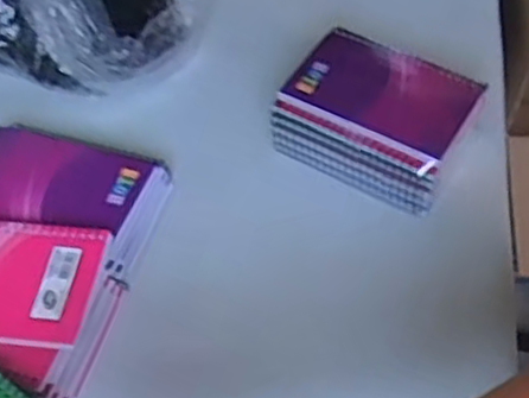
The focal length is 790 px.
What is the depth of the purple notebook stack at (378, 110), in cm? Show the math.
Edge pixels: (287, 78), (450, 154)
True size ~ 13.3 cm
Apparent size = sqrt((450 - 287)**2 + (154 - 78)**2) = 180 px
Distance from the camera = focal length * true size / apparent size = 790 * 13.3 / 180 = 58.4 cm
